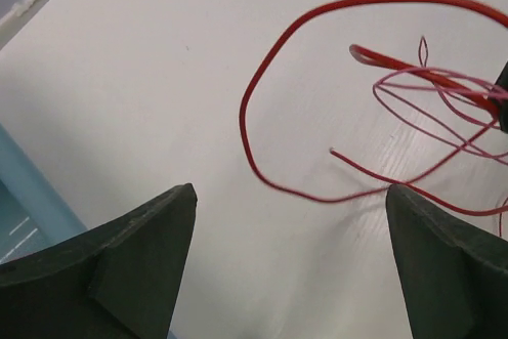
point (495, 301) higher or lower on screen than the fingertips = lower
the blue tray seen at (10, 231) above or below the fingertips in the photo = below
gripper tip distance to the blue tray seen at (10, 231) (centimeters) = 29.7
